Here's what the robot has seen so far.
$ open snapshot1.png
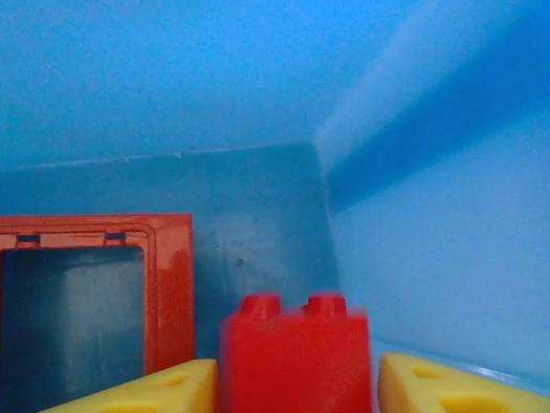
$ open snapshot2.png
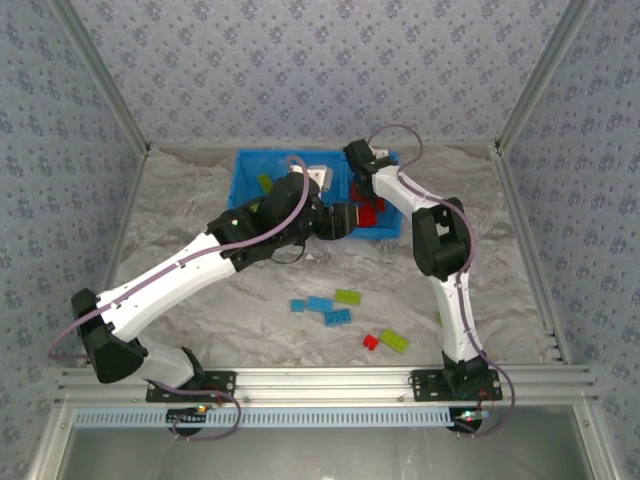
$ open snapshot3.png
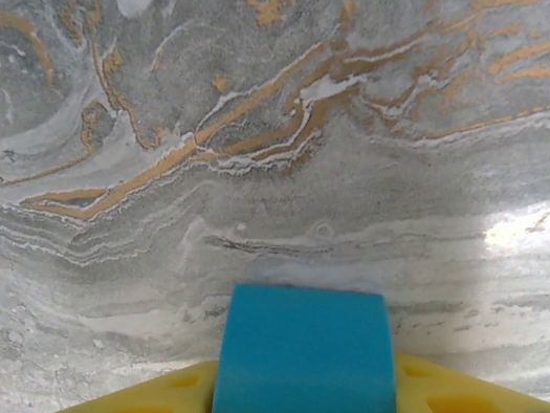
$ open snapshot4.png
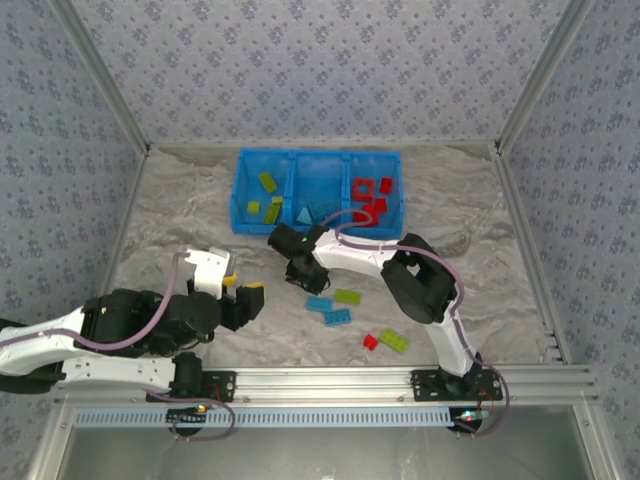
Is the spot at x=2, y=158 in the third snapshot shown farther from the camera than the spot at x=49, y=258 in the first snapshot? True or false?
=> false
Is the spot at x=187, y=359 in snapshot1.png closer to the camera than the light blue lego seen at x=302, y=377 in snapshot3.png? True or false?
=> false
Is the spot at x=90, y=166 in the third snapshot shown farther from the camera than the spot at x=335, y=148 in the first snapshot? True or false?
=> false
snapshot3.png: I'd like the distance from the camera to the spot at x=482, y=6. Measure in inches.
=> 2.5
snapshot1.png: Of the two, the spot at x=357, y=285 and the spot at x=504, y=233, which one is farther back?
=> spot at x=357, y=285
